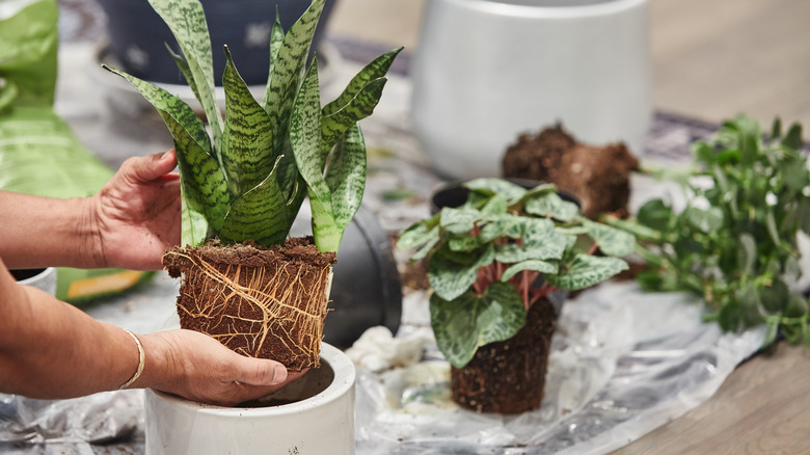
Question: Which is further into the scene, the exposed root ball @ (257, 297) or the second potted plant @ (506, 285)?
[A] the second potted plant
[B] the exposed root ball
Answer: [A]

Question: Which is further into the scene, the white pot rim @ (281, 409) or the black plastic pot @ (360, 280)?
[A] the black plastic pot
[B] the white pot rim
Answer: [A]

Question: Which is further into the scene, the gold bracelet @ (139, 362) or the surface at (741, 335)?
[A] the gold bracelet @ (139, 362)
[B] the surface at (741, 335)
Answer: [B]

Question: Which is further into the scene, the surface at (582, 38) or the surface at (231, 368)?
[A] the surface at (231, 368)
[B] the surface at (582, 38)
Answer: [B]

